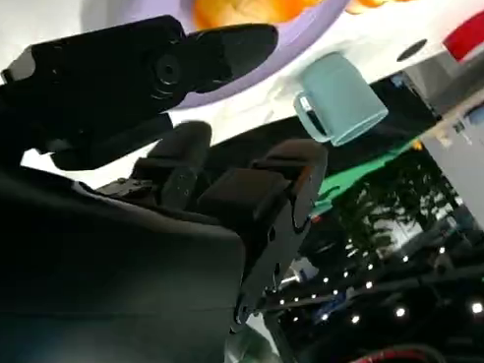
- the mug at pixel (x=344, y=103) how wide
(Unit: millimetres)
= 90
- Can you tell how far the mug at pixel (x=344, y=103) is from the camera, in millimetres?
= 447
